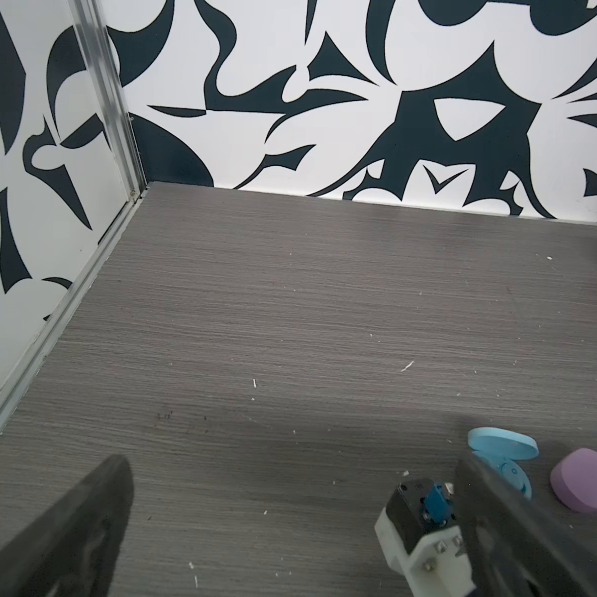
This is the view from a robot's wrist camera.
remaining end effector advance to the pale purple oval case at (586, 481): 0.136 m
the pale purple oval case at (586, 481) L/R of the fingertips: right
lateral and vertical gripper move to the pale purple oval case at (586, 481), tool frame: right by 0.277 m, down by 0.202 m
